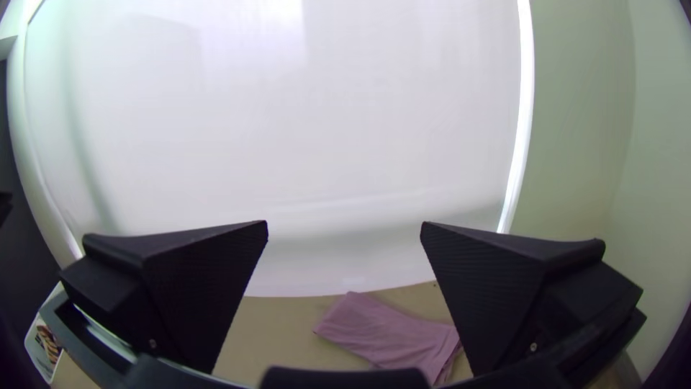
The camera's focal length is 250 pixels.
**Tell me how far into the scene the t-shirt at <388, 333> sits, measured from the camera. I need it in inches.**
17.9 inches.

**How far back from the lens is the spot at <299, 336> (inches)?**
18.2 inches.

**the spot at <481, 42> further than 40 inches from cam**
No.

**From where this photo was taken, how far away is the spot at <443, 33> (inches)?**
17.6 inches.

**How much distance separates the camera from the spot at <271, 256> (inches)?**
25.1 inches.

**8.6 inches: is the spot at <386, 33> farther than that from the camera?**
Yes.

